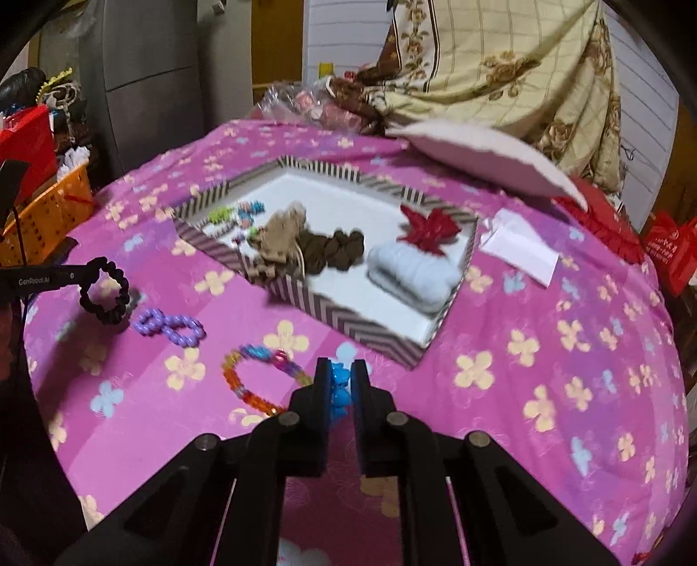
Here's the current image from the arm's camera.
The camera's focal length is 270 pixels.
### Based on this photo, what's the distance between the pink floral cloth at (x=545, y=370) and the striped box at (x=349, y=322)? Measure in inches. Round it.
8

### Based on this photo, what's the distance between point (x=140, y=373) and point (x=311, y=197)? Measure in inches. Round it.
13

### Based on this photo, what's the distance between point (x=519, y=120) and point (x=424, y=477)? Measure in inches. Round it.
36

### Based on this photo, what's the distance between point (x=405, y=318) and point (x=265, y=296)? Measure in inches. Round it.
5

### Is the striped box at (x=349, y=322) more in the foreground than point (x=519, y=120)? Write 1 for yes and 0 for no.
1

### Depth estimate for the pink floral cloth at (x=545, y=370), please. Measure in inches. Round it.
8

